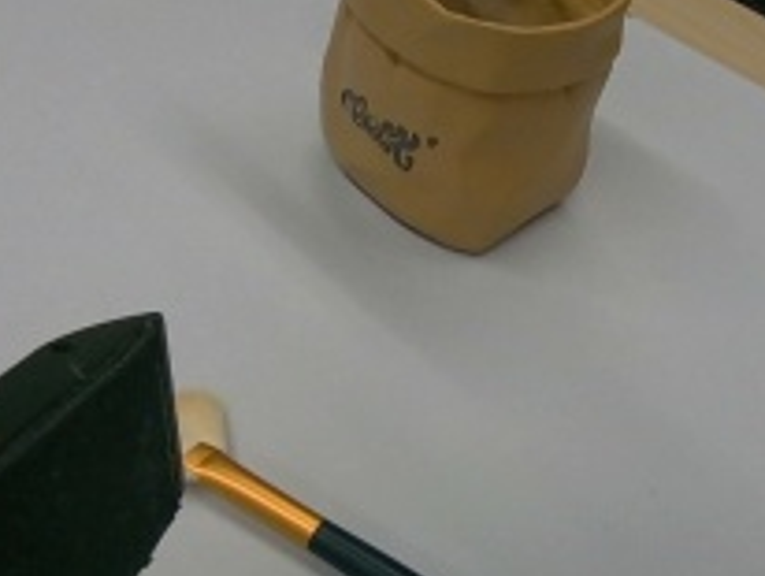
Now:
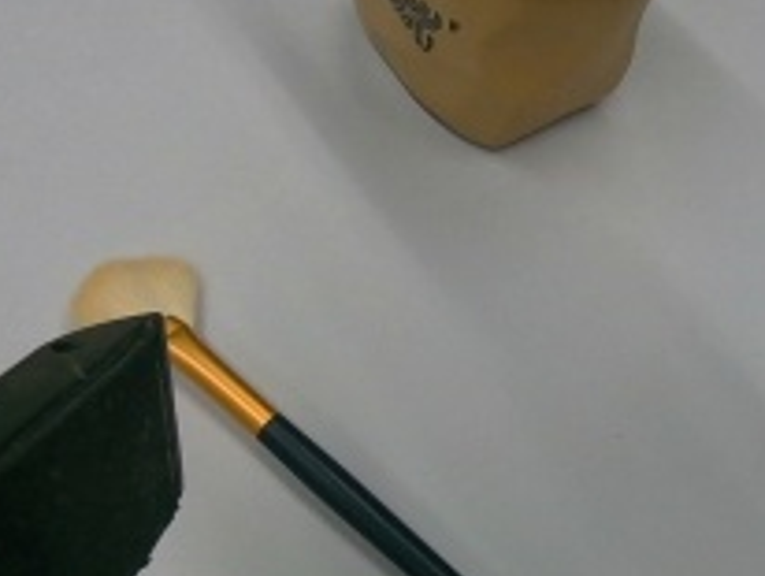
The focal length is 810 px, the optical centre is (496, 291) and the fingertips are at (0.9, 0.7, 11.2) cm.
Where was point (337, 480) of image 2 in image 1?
[394, 574]
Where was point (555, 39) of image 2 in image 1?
[524, 139]
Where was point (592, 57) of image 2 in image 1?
[556, 155]
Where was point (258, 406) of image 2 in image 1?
[303, 515]
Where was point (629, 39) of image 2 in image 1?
[584, 136]
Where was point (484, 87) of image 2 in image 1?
[464, 194]
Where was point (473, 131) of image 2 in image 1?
[455, 239]
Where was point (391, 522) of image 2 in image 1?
out of view
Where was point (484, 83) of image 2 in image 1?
[464, 191]
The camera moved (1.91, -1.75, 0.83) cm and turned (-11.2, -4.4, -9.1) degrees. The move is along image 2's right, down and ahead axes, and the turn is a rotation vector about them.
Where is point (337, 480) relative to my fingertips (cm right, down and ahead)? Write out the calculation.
Same point in image 1: (394, 574)
Lens distortion: small
Corrected for the turn = (394, 574) rotated by (11.2, 4.4, 9.1) degrees = (431, 391)
Parallax in x = 431 − 337 = 94 px
Pixels from centre = 431 − 496 = -65 px
Depth = (focal length × move right − pixels from centre × move ahead) / parallax = (810 × 1.91 − (-65) × 0.83) / 94 = (1547.1 − (-53.95)) / 94 = 1601.05 / 94 = 17.0 cm
Right of the camera = (x − centre x) × depth / focal length = (337 − 496) × 17.0 / 810 = -3.3 cm
Down from the camera = (y − centre y) × depth / focal length = (480 − 291) × 17.0 / 810 = 4.0 cm
Offset = (right, down, depth) − fingertips = (-3.3, 4.0, 17.0) − (0.9, 0.7, 11.2) = (-4.2, 3.3, 5.8) cm
Is that point where the fingertips would close? no
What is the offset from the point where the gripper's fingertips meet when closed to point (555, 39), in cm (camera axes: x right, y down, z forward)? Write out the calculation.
Same point in image 1: (524, 139)
Lens distortion: small
Corrected for the turn = (524, 139) rotated by (11.2, 4.4, 9.1) degrees = (628, -22)
Parallax in x = 628 − 555 = 73 px
Pixels from centre = 628 − 496 = 132 px
Depth = (focal length × move right − pixels from centre × move ahead) / parallax = (810 × 1.91 − 132 × 0.83) / 73 = (1547.1 − 109.56) / 73 = 1437.54 / 73 = 19.7 cm
Right of the camera = (x − centre x) × depth / focal length = (555 − 496) × 19.7 / 810 = 1.4 cm
Down from the camera = (y − centre y) × depth / focal length = (39 − 291) × 19.7 / 810 = -6.1 cm
Offset = (right, down, depth) − fingertips = (1.4, -6.1, 19.7) − (0.9, 0.7, 11.2) = (0.5, -6.8, 8.5) cm
Is that point where the fingertips would close? no
